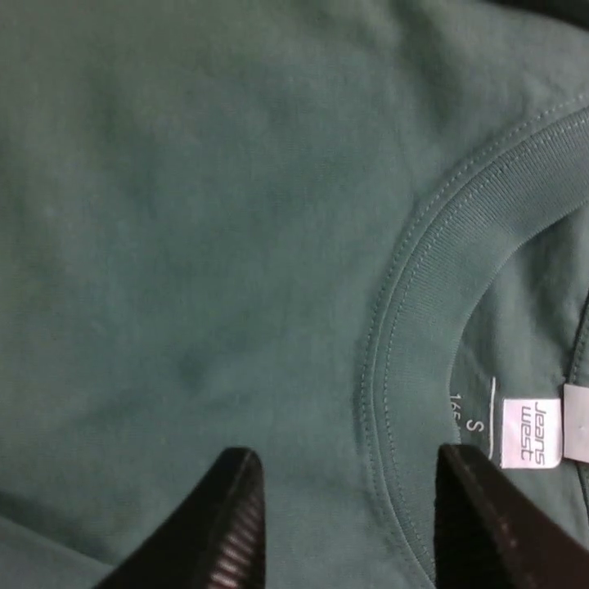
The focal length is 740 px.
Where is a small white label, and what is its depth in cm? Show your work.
Position in the image: (532, 440)
Edges: (531, 399), (531, 468)
Size in pixels = 468 - 399 = 69 px
Real size ~ 2.0 cm
Depth = focal length * real size / size in pixels = 740 * 2.0 / 69 = 21.4 cm
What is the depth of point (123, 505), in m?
0.202
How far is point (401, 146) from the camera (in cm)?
20.9
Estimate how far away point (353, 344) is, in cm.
21.0
